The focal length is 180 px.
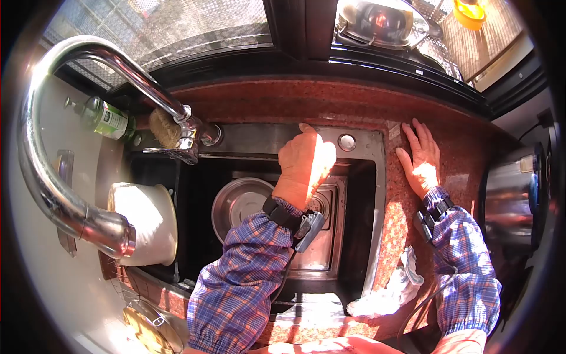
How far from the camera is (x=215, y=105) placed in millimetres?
381

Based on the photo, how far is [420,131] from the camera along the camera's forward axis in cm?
31.6

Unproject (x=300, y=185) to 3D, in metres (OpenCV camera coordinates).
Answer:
(0.021, 0.024, 0.260)

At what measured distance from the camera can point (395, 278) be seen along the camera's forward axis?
0.282m

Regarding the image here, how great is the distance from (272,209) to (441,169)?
40.7 centimetres

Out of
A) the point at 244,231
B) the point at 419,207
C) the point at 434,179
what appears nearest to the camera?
the point at 244,231

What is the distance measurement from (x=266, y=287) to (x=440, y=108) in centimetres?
48.8

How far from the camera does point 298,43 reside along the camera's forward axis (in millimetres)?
217

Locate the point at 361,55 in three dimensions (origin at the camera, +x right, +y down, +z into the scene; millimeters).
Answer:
(156, -236, 298)

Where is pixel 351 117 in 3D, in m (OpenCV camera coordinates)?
(0.138, -0.108, 0.353)

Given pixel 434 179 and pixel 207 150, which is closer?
pixel 434 179

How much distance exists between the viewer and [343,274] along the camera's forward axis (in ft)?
1.478

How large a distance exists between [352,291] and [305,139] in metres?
0.415

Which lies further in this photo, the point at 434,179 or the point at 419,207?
the point at 419,207

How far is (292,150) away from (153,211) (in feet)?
1.121

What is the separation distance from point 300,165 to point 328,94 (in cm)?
17.5

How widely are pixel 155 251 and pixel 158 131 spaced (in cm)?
28.5

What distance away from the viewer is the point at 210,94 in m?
0.350

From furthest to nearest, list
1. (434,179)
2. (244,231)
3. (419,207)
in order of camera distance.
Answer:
(419,207) → (434,179) → (244,231)

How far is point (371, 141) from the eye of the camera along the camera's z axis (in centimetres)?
35.3

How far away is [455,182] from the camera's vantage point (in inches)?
12.03

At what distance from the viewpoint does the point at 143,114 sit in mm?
460
